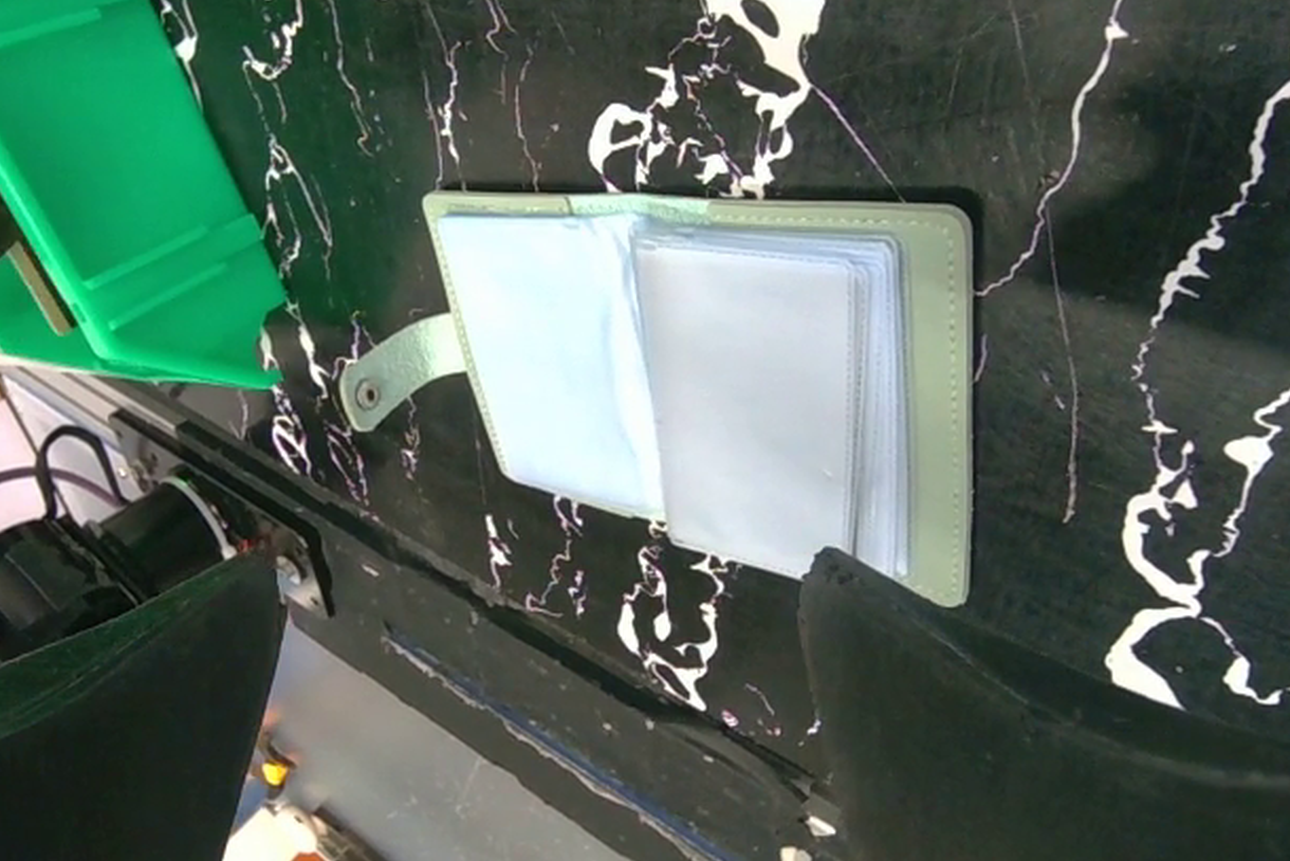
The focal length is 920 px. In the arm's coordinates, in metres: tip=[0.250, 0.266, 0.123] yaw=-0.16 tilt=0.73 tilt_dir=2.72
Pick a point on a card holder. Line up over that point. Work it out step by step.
Card holder: at (707, 347)
Going straight down, the gripper lands at: (789, 315)
Error right in the image ≈ -0.019 m
Error up in the image ≈ -0.016 m
Image right, in the arm's axes = (cos(yaw), sin(yaw)) = (cos(-0.16), sin(-0.16)) = (0.987, -0.159)
Image up, in the arm's axes = (-sin(yaw), cos(yaw)) = (0.159, 0.987)
Move = error right * image right + error up * image up = -0.019 * (0.987, -0.159) + (-0.016) * (0.159, 0.987) = (-0.021, -0.013) m
Target = tip + move = (0.250, 0.266) + (-0.021, -0.013) = (0.229, 0.253) m
Length of the move = sqrt((-0.021)^2 + (-0.013)^2) = 0.025 m
Already lined up (within 0.02 m)? 0.025 >= 0.02, so no
